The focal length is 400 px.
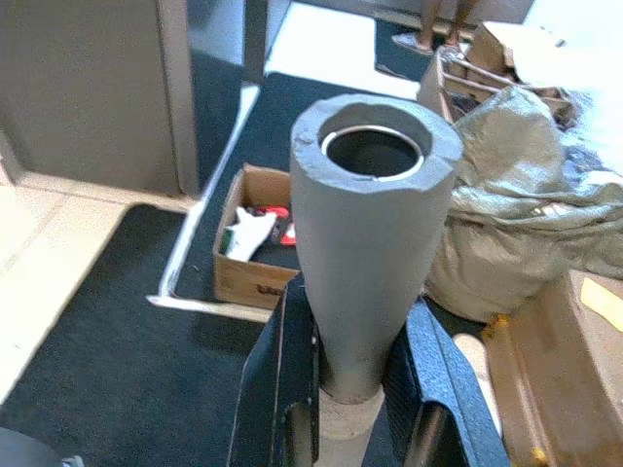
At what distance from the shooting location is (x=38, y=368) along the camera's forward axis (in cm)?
80.2

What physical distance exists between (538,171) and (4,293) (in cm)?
121.7

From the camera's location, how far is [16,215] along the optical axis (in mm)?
1023

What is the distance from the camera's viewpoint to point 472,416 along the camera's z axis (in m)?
0.064

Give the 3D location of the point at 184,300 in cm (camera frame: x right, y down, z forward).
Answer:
(-30.5, 17.0, 93.9)

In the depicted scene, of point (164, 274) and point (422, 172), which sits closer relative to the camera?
point (422, 172)

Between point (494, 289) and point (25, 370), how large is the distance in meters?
1.009

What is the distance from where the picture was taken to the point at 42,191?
3.580 feet

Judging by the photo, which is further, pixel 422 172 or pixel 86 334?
pixel 86 334

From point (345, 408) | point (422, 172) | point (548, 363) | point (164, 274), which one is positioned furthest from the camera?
point (164, 274)

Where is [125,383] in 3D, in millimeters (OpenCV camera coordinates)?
(-386, 319, 808)

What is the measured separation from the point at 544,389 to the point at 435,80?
1.023 m

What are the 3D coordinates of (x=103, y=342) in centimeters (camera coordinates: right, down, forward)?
(-45.2, 24.7, 85.0)

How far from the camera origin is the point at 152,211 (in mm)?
1103

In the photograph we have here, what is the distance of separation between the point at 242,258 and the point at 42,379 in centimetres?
46.2

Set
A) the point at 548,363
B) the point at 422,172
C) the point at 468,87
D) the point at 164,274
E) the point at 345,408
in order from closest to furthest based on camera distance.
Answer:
1. the point at 422,172
2. the point at 345,408
3. the point at 548,363
4. the point at 164,274
5. the point at 468,87

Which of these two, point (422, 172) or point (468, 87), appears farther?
point (468, 87)

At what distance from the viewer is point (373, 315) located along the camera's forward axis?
6.6cm

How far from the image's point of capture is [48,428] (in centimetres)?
74.0

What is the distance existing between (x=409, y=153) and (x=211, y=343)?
2.933 ft

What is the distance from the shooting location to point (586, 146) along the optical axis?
930mm

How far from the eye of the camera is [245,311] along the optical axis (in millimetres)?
948

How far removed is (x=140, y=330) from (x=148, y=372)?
98mm
